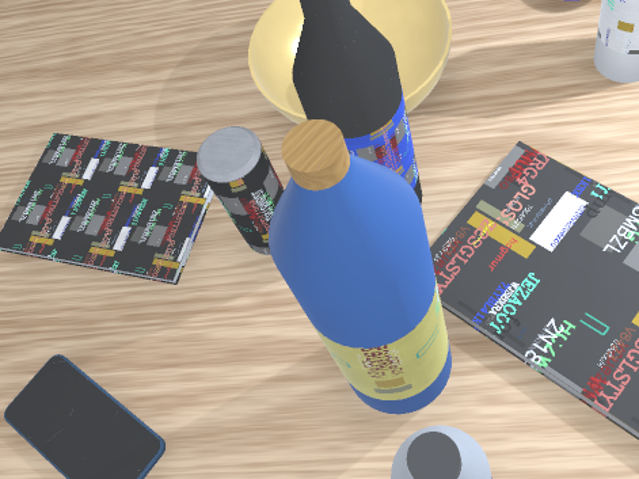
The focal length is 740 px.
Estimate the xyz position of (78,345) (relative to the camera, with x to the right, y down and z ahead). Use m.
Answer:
(-0.220, 0.096, 0.688)

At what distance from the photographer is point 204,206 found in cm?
72.4

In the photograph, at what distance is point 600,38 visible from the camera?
2.200ft

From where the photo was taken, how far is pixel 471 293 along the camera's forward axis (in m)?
0.607

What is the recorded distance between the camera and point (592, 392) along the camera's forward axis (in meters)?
0.549

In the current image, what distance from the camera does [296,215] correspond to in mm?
374

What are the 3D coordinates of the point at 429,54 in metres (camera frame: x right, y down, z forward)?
(0.109, -0.183, 0.729)

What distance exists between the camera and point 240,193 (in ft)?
1.938

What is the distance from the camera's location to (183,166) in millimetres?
746

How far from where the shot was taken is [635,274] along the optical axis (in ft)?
1.914

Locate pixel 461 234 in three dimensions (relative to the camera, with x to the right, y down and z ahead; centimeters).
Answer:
(12.3, -0.5, 63.5)

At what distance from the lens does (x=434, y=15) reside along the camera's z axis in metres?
0.720
